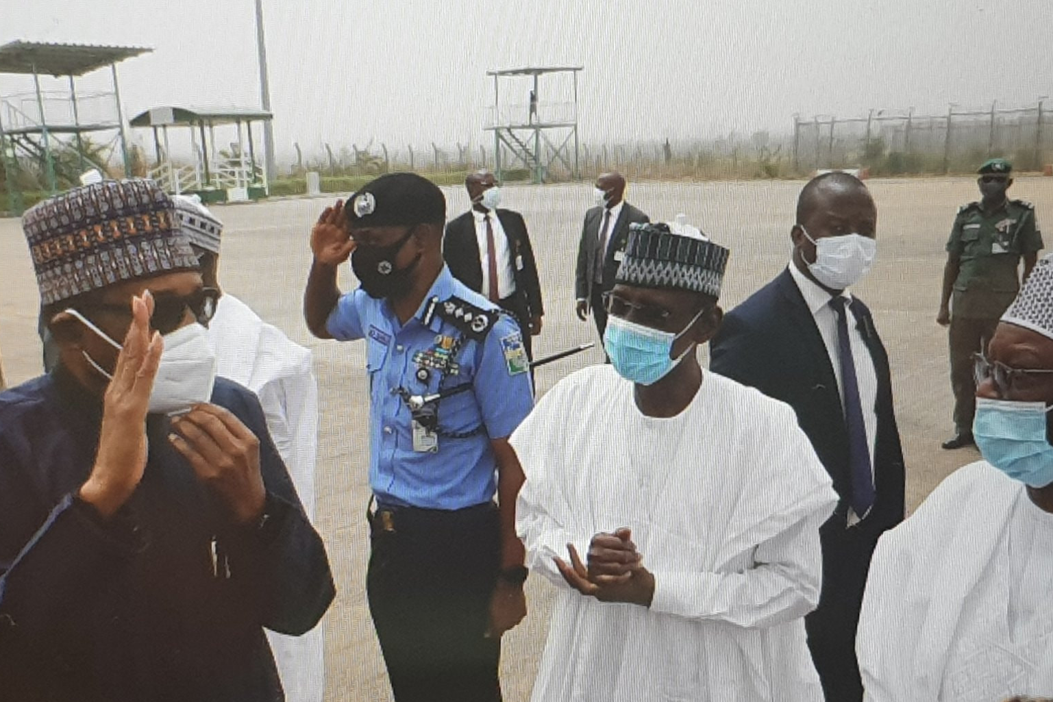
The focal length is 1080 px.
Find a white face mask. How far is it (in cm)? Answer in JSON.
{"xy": [172, 368], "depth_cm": 137.1}
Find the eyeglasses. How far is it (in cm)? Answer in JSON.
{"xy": [1017, 374], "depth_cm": 132.9}
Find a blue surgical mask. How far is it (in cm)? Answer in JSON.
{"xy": [1024, 437], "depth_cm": 133.1}
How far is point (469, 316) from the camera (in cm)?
200.2
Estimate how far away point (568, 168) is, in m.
1.745
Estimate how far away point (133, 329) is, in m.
1.336
